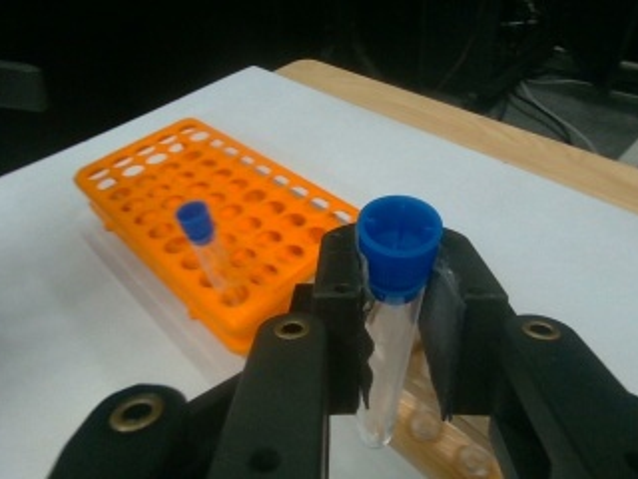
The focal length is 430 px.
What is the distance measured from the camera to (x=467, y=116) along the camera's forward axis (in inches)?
20.03

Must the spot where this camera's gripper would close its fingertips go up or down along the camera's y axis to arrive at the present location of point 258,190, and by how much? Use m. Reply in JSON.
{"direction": "up", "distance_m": 0.044}

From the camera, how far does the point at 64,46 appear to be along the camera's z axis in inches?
38.90

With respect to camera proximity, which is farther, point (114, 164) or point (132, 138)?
point (132, 138)

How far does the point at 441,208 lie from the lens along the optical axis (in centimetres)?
36.9

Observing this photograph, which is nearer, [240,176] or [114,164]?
[240,176]

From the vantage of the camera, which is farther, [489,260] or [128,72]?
[128,72]

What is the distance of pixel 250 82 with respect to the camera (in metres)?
0.592

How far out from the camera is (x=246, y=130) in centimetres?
50.3

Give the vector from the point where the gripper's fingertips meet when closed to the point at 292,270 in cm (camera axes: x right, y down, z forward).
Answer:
(-3.3, 1.3, 16.1)

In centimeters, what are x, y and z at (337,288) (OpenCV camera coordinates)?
(0.3, 0.9, 7.7)

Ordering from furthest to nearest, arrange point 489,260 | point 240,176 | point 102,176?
point 102,176 > point 240,176 > point 489,260

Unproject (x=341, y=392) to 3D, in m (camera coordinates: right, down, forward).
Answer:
(0.004, 0.029, 0.081)

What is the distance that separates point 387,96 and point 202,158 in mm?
291

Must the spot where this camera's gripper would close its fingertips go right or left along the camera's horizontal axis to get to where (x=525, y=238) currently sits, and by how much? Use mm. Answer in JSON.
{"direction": "right", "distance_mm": 147}

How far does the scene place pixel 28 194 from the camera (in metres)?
0.458

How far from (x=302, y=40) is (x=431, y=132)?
126.3cm

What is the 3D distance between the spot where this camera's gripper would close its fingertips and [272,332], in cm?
4.8

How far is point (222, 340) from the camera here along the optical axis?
0.905 feet

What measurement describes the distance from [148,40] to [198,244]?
111.0 cm

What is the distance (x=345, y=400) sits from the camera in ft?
0.270

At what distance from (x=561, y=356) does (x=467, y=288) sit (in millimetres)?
18

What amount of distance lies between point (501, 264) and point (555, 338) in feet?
0.889

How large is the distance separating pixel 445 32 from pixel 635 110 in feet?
2.645

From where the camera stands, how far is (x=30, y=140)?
3.237ft

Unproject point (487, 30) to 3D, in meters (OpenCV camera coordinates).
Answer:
(0.569, -0.703, 1.418)

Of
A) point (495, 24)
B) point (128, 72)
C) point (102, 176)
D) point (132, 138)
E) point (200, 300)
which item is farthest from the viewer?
point (495, 24)
